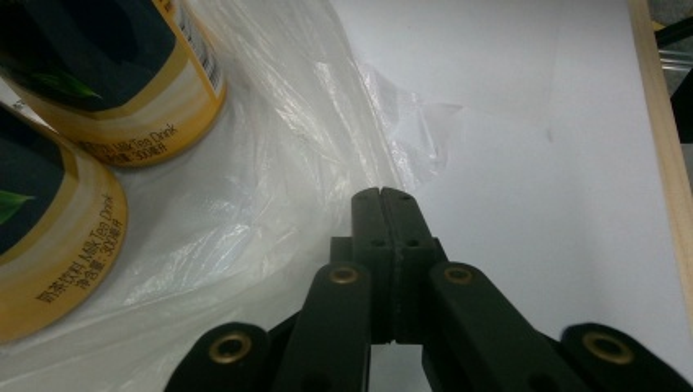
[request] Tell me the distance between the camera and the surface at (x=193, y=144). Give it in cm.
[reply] The depth is 12.7 cm.
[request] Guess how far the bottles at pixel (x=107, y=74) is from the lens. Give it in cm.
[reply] 9.4 cm.
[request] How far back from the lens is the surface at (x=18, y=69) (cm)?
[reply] About 8.9 cm from the camera.
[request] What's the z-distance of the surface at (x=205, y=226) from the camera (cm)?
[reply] That's 11.6 cm.
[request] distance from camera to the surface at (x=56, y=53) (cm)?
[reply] Roughly 8.6 cm.
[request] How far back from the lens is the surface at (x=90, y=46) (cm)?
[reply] About 8.8 cm from the camera.
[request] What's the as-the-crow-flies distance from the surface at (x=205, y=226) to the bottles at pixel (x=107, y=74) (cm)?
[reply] ~5.1 cm
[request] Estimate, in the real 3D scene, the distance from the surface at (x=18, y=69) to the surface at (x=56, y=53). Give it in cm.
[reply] About 1.3 cm apart.
